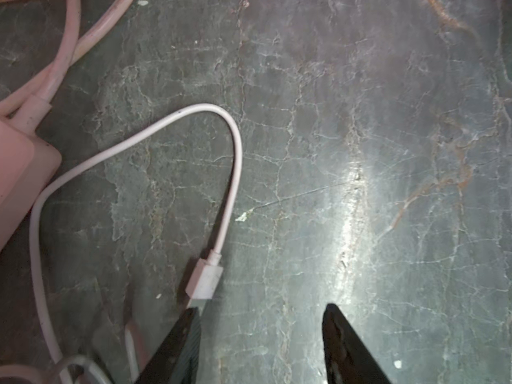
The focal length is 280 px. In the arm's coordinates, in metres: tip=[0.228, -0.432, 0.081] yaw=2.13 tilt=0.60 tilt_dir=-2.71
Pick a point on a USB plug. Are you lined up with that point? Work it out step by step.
USB plug: at (204, 279)
Going straight down, the gripper lands at: (251, 270)
Offset right in the image ≈ -0.027 m
Offset up in the image ≈ -0.004 m
Image right, in the arm's axes = (cos(yaw), sin(yaw)) = (cos(2.13), sin(2.13)) = (-0.531, 0.848)
Image up, in the arm's axes = (-sin(yaw), cos(yaw)) = (-0.848, -0.531)
Move = offset right × image right + offset up × image up = -0.027 × (-0.531, 0.848) + (-0.004) × (-0.848, -0.531) = (0.018, -0.021) m
New position = tip + move = (0.228, -0.432) + (0.018, -0.021) = (0.246, -0.453) m
Length of the move = √(0.018² + (-0.021)²) = 0.028 m
Lined up (within 0.02 m)? 0.028 ≥ 0.02, so no
